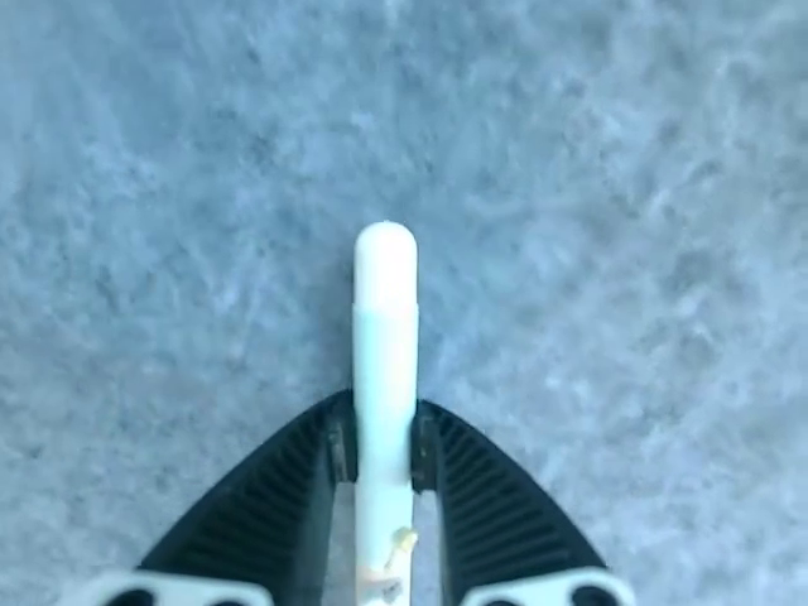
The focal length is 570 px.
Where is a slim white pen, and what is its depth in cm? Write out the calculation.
Location: (385, 264)
Opposite edges: (356, 413), (413, 413)
Size in the image = 413 - 356 = 57 px
True size ~ 1.1 cm
Depth = focal length * true size / size in the image = 570 * 1.1 / 57 = 11.0 cm
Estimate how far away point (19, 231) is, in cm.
10.9
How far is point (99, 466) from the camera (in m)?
0.129
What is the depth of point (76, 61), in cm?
9.8
